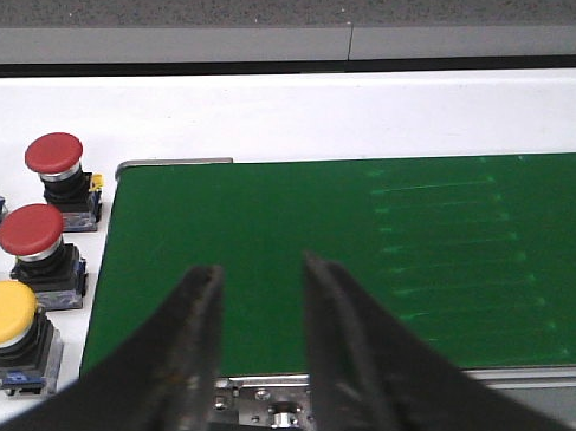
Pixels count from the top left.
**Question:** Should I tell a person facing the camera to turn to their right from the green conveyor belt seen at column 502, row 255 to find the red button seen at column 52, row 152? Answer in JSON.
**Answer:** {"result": "yes"}

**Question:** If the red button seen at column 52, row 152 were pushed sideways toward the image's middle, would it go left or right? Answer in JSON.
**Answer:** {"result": "right"}

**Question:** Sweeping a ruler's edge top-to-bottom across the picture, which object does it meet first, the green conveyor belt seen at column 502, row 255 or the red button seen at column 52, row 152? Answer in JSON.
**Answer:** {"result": "the red button"}

